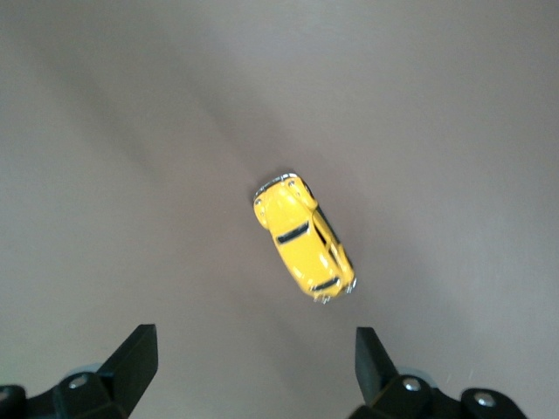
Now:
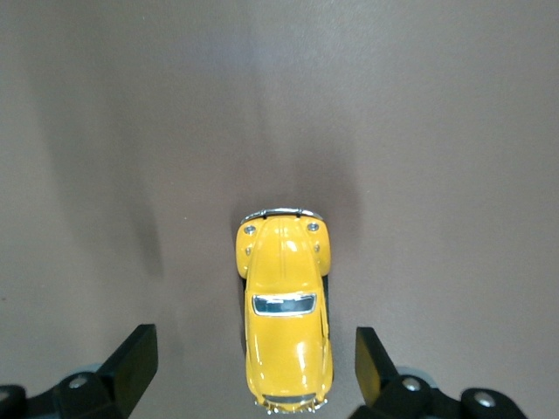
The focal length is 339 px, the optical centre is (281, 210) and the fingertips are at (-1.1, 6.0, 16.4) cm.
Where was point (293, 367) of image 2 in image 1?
[318, 265]
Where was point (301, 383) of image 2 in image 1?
[329, 274]
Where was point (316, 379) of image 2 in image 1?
[337, 269]
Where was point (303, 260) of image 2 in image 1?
[293, 204]
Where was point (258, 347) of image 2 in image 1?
[292, 263]
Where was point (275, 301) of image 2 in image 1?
[287, 234]
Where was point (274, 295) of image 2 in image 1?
[285, 231]
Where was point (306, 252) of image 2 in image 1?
[292, 199]
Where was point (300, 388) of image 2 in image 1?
[330, 276]
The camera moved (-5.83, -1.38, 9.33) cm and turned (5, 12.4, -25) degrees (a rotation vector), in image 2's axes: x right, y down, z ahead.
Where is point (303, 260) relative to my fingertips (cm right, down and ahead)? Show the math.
Same point in image 1: (293, 204)
Lens distortion: small
Corrected for the turn = (293, 204) rotated by (-5, -12.4, 25) degrees = (216, 223)
Disparity in x = 216 - 303 = -87 px
Pixels from centre = 216 - 281 = -65 px
Depth = (focal length · move right - pixels from centre · move ahead) / disparity = (339 · (-5.83) - (-65) · 9.33) / (-87) = (-1976.37 - (-606.45)) / (-87) = -1369.92 / (-87) = 15.7 cm
Right of the camera = (x - centre x) · depth / focal length = (303 - 281) · 15.7 / 339 = 1.0 cm
Down from the camera = (y - centre y) · depth / focal length = (260 - 210) · 15.7 / 339 = 2.3 cm
Offset = (right, down, depth) - fingertips = (1.0, 2.3, 15.7) - (-1.1, 6.0, 16.4) = (2.1, -3.7, -0.7) cm
If I closed now, would that point be between the fingertips? no
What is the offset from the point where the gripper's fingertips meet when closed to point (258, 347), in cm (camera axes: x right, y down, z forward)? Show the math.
Same point in image 1: (292, 263)
Lens distortion: small
Corrected for the turn = (292, 263) rotated by (-5, -12.4, 25) degrees = (189, 278)
Disparity in x = 189 - 258 = -69 px
Pixels from centre = 189 - 281 = -92 px
Depth = (focal length · move right - pixels from centre · move ahead) / disparity = (339 · (-5.83) - (-92) · 9.33) / (-69) = (-1976.37 - (-858.36)) / (-69) = -1118.01 / (-69) = 16.2 cm
Right of the camera = (x - centre x) · depth / focal length = (258 - 281) · 16.2 / 339 = -1.1 cm
Down from the camera = (y - centre y) · depth / focal length = (347 - 210) · 16.2 / 339 = 6.5 cm
Offset = (right, down, depth) - fingertips = (-1.1, 6.5, 16.2) - (-1.1, 6.0, 16.4) = (0.0, 0.5, -0.2) cm
If I closed now, would that point be between the fingertips? yes
